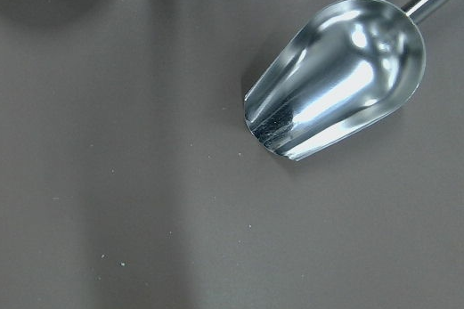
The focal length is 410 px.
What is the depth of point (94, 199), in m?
0.373
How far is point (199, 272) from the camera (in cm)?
36.3
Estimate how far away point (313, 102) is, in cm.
34.2
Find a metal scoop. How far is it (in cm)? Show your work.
Position in the image: (336, 77)
Edges: (335, 3), (392, 112)
Apparent size = √((392 − 335)² + (112 − 3)²) = 123 px
Real size ≈ 9.8 cm
Distance = focal length × real size ÷ apparent size = 410 × 9.8 ÷ 123 = 32.7 cm
